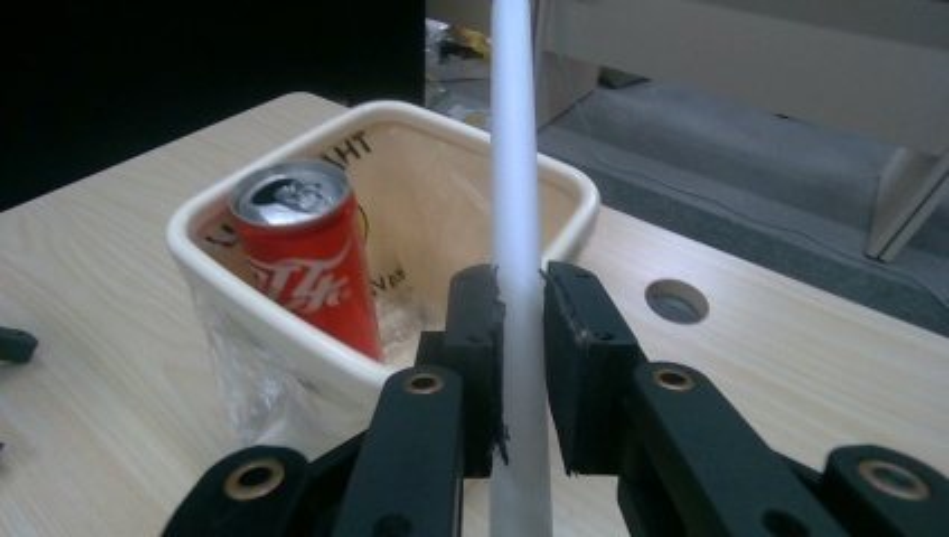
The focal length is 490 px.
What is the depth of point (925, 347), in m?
0.360
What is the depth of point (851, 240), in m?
1.462
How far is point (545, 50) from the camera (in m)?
1.677
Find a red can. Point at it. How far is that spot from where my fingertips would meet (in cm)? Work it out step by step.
Where the fingertips would meet: at (512, 296), depth ≈ 11.2 cm
Red can: at (294, 206), depth ≈ 21.7 cm
Forward = object depth − fingertip depth = 21.7 − 11.2 = 10.5 cm
Right of the fingertips ≈ -8.9 cm
Down from the fingertips ≈ -3.4 cm
Total distance = √(forward² + right² + down²) = √(10.5² + (-8.9)² + (-3.4)²) = 14.2 cm
